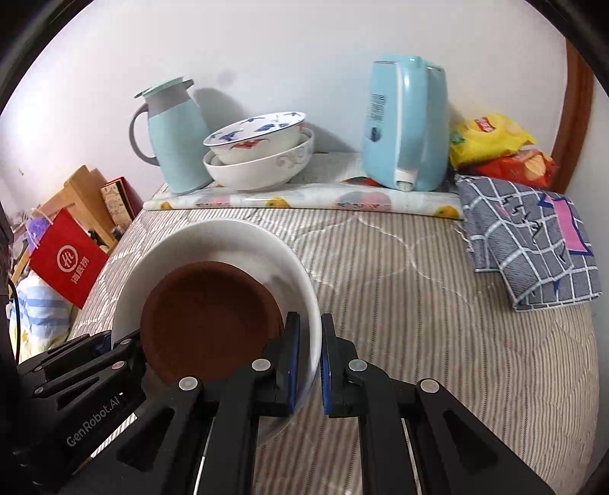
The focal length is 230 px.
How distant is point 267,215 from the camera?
0.348 meters

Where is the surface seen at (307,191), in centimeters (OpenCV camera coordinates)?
(-0.3, -9.8, 33.0)

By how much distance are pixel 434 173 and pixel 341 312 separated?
246 millimetres

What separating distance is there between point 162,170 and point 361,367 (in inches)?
19.85

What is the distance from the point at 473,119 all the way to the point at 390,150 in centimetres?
25.5

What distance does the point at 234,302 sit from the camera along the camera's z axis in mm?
119

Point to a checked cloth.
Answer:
(533, 236)

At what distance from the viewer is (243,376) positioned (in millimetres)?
70

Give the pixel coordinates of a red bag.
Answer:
(67, 263)

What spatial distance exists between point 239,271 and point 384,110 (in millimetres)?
287

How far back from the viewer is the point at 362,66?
1.000 ft

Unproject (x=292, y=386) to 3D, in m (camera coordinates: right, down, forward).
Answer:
(-0.006, 0.043, 0.071)

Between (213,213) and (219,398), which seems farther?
(213,213)

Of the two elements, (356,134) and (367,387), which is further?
(356,134)

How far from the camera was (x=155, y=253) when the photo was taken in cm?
12.4

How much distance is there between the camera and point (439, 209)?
0.929 ft

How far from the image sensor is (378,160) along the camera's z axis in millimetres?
317

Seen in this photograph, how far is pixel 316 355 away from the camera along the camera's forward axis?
0.088 meters

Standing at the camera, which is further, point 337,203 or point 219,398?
point 337,203

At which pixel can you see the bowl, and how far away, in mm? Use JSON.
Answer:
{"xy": [228, 240], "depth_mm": 135}
